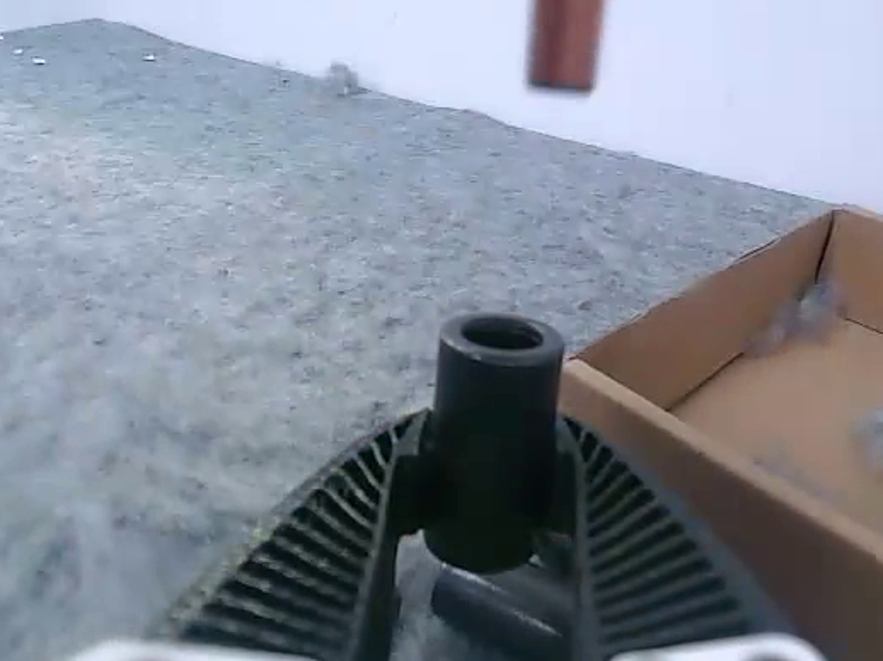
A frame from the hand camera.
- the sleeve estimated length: 1.5 inches
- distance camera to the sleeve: 4.3 inches
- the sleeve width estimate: 0.8 inches
